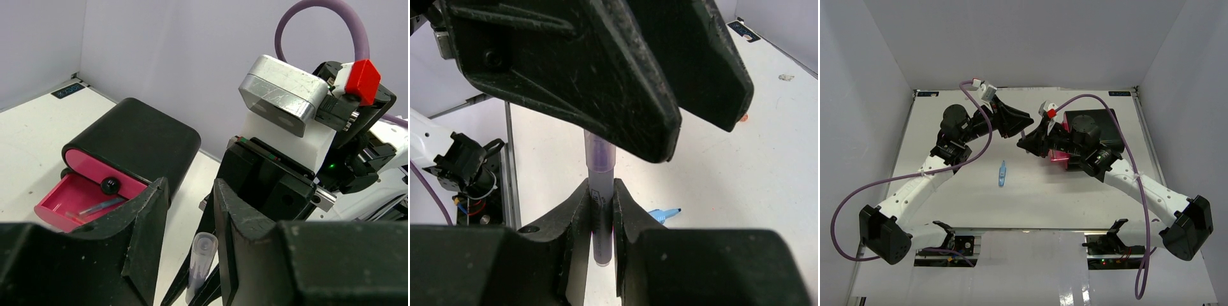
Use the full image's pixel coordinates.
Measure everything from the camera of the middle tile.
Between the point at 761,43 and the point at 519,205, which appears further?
the point at 761,43

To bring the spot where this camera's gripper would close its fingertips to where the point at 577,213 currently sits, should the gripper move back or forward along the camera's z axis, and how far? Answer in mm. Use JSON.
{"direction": "back", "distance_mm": 58}

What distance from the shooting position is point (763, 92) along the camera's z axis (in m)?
0.56

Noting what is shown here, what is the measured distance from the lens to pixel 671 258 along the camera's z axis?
0.105ft

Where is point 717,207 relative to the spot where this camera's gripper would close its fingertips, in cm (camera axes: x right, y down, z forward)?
(18.5, 7.0, 28.0)

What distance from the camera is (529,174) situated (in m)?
0.53

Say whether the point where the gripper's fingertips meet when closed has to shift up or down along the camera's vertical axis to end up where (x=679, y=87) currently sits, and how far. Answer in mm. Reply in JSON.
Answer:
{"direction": "up", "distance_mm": 42}

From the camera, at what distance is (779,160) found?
0.46 metres

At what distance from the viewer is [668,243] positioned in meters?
0.03

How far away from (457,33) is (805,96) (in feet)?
2.15

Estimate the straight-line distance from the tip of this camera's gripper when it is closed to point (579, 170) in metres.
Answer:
0.37

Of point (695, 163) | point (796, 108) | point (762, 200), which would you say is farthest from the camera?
point (796, 108)

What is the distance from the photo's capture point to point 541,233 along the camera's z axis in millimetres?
70

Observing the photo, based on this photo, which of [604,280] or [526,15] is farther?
[604,280]

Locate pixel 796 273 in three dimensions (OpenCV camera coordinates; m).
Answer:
(0.023, 0.015, 0.032)

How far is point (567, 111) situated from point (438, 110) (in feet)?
2.62

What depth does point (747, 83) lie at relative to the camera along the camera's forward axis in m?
0.07

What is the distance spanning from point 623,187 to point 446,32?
97mm

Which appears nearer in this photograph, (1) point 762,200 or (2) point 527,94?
(2) point 527,94

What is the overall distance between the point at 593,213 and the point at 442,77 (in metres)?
0.71

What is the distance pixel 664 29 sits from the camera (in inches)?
3.21

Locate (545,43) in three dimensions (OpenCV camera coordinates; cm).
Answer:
(-1.9, -3.1, 6.9)

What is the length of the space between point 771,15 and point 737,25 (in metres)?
0.09

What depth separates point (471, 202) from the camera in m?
0.50

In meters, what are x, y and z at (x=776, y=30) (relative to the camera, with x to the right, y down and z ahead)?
(0.424, -0.328, 0.643)

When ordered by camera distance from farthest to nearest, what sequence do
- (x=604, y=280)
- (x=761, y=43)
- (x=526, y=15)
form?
(x=761, y=43) → (x=604, y=280) → (x=526, y=15)

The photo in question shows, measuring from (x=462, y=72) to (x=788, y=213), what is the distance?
1.571ft
